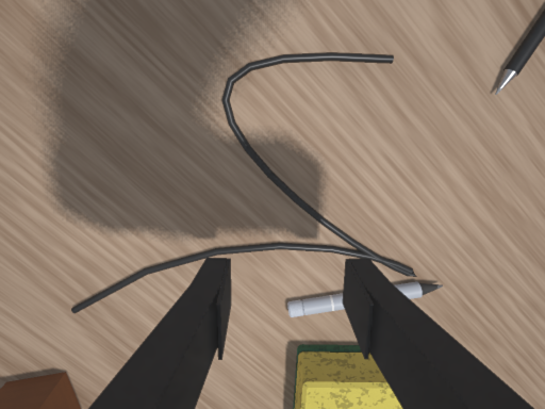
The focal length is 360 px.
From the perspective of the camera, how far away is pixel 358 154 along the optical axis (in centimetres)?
19.1

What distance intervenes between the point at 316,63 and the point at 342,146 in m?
0.04

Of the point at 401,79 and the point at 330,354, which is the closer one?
the point at 401,79

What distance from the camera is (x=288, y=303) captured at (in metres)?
0.21

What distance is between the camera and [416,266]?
210 millimetres

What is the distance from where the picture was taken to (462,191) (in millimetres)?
198

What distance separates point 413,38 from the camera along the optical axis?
17.6cm

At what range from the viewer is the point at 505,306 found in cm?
21.9

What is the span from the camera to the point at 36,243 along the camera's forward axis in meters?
0.20

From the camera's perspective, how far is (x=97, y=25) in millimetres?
170

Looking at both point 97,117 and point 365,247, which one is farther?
point 365,247

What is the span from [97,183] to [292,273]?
0.12 meters

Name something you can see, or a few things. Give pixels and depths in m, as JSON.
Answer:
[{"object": "sponge", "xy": [340, 379], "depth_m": 0.194}, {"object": "pen", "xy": [336, 299], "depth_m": 0.206}]

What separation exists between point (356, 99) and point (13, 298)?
0.728ft

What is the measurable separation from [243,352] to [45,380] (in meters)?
0.12

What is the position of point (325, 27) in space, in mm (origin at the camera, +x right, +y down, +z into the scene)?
(25, -85, 173)

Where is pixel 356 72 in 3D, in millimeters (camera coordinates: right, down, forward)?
(42, -66, 180)

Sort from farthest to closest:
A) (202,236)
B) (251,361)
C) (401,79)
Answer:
1. (251,361)
2. (202,236)
3. (401,79)
